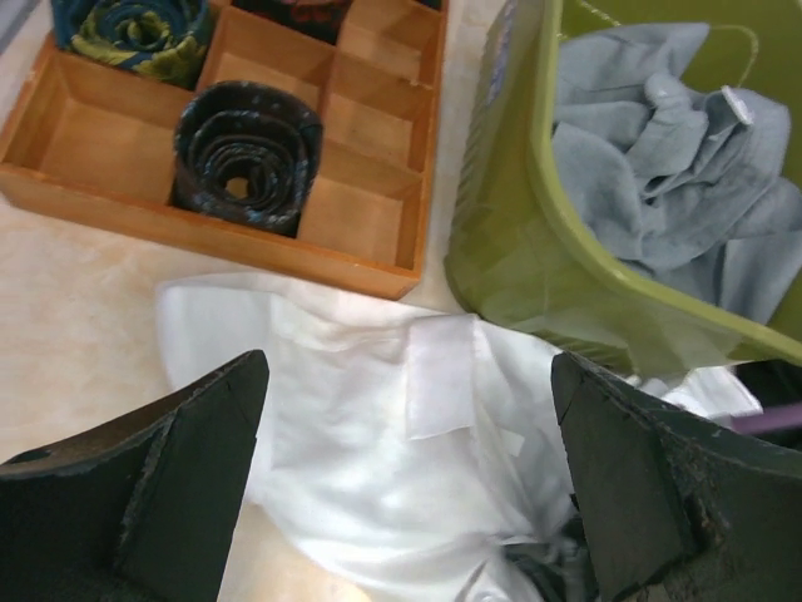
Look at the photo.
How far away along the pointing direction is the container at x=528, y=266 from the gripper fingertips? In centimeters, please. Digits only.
12.9

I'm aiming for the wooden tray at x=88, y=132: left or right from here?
left

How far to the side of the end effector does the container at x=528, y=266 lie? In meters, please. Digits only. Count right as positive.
0.071

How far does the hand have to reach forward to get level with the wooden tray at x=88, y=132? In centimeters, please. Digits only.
21.9

